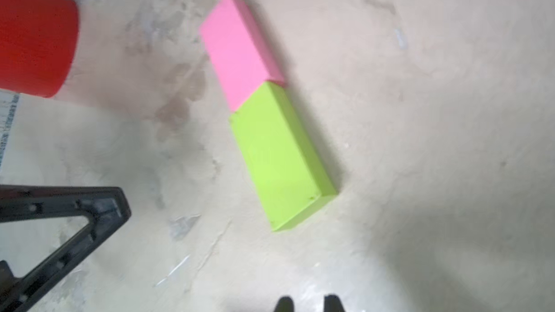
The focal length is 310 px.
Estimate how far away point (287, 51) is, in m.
0.16
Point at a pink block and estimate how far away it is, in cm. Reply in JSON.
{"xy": [242, 59], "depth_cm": 15.7}
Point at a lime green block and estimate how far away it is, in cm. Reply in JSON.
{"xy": [293, 185], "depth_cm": 13.1}
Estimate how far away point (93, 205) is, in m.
0.14
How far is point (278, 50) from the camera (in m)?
0.16
